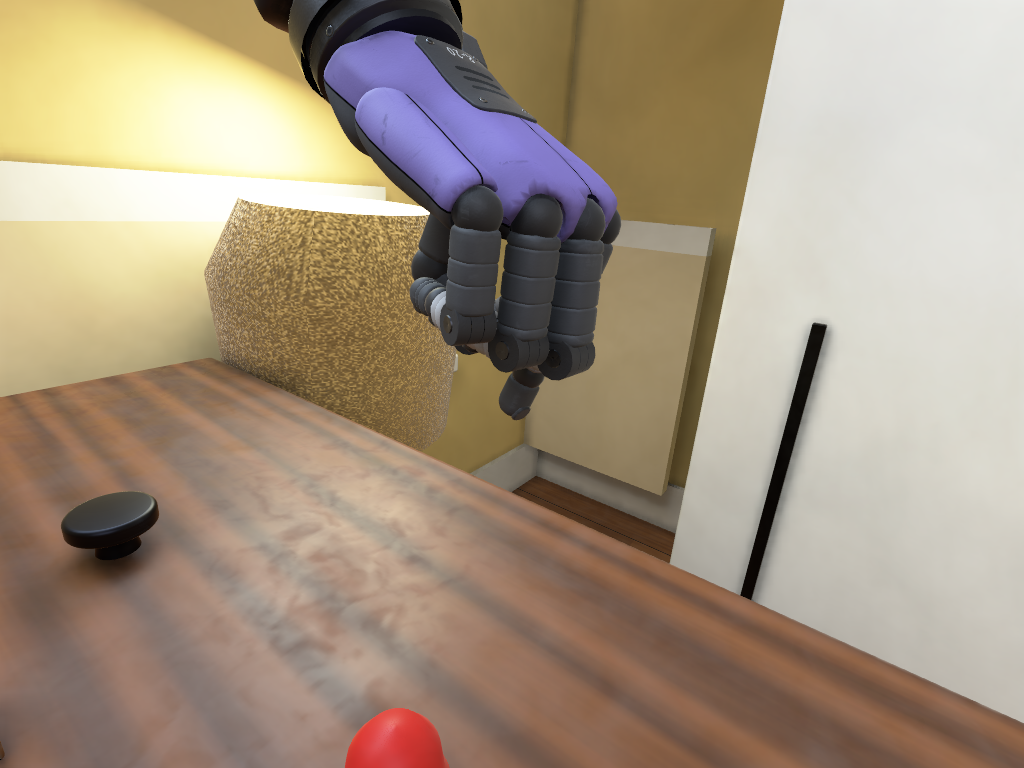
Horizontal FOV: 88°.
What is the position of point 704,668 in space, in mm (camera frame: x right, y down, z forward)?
(127, 187, 346)

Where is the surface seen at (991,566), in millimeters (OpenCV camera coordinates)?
(821, 313, 903)

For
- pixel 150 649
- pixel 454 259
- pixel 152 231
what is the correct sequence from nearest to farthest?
pixel 454 259, pixel 150 649, pixel 152 231

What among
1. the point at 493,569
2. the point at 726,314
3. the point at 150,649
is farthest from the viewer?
the point at 726,314

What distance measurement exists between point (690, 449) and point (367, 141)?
6.037 feet

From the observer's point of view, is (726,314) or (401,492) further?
(726,314)

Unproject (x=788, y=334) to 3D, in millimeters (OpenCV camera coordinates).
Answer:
(527, -94, 1004)

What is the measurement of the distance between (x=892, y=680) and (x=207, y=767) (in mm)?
413

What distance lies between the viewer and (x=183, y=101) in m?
0.91

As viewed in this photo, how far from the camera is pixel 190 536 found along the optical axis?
0.44 m

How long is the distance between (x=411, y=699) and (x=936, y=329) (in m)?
0.98

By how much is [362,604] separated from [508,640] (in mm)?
108

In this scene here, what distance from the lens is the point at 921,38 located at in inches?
31.49

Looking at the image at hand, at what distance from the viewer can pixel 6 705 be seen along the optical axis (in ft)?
0.95

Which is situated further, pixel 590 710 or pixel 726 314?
pixel 726 314

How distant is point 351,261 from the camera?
0.77 meters

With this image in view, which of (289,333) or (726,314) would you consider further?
(726,314)

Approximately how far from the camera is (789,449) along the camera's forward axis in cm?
104.0

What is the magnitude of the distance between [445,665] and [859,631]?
107.8cm

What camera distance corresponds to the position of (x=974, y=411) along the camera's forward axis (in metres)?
0.87

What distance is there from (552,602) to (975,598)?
0.97 meters

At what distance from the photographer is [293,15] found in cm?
18.4

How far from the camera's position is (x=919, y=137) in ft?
2.71
